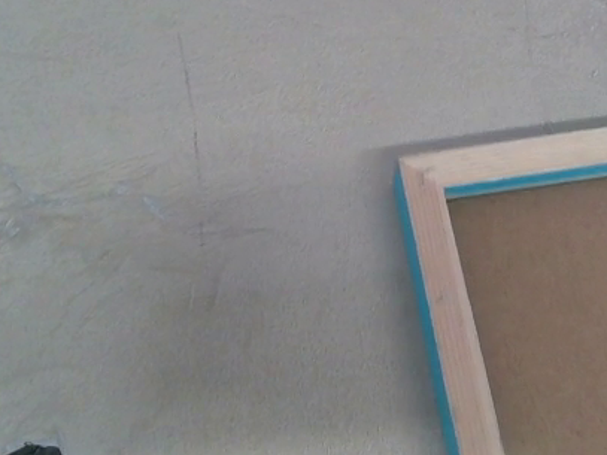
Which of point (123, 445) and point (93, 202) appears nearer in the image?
point (123, 445)

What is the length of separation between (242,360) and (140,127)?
111 millimetres

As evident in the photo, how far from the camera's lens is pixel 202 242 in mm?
230

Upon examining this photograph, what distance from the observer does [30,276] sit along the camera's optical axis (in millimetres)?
230

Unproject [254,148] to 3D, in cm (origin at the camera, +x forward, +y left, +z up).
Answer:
(24.6, 2.0, 3.2)

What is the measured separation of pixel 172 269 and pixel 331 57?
0.116 metres

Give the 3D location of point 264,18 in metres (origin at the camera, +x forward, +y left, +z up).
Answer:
(0.275, 0.017, 0.095)

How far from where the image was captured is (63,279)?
0.228m

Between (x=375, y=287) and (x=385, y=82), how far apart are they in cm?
9.3

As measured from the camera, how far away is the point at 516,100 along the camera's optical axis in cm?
24.6

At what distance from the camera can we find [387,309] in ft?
0.699

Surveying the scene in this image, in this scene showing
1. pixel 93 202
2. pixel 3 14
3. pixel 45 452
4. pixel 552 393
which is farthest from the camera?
pixel 3 14

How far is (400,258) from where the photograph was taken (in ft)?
0.725

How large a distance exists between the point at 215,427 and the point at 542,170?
0.523 feet

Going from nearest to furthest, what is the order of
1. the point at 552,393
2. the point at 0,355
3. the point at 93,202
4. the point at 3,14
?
the point at 552,393 → the point at 0,355 → the point at 93,202 → the point at 3,14

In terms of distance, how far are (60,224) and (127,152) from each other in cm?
4.0

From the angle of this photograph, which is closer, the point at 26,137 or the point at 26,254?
the point at 26,254

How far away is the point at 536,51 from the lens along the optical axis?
0.841 feet

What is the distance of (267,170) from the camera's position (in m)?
0.241

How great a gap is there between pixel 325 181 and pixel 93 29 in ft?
0.445

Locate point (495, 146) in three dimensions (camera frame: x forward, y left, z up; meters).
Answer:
(0.238, -0.079, 0.033)

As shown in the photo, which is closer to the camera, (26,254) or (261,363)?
(261,363)

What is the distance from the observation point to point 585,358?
20.0 cm
